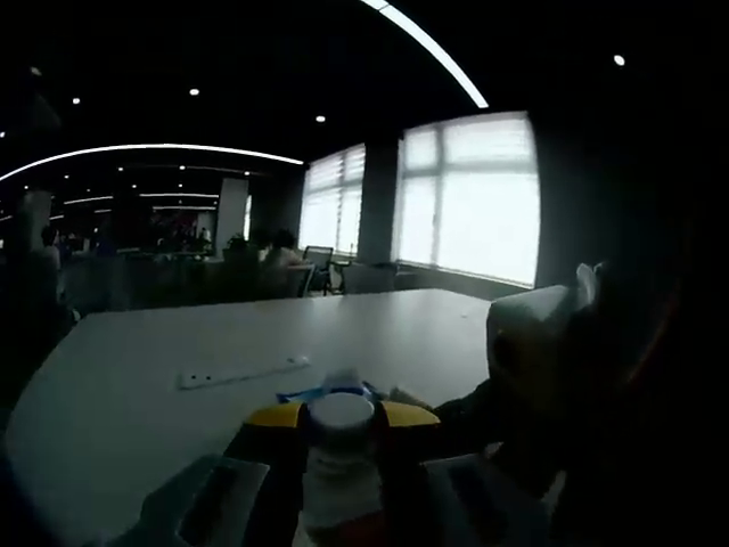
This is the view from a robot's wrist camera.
Seen from the camera, the cap at <342, 410> lies at a depth of 3.9 in.
Measured point to point, the long white strip at <242, 372> and the cap at <342, 410> are 16.6 in apart.
The distance from the camera to the long white strip at <242, 372> comes out to 17.1 in.
In the comparison between the surface at <384, 318> and the surface at <350, 425>, the closer to the camera is the surface at <350, 425>.
From the lens, the surface at <474, 383> is about 17.1 in away.
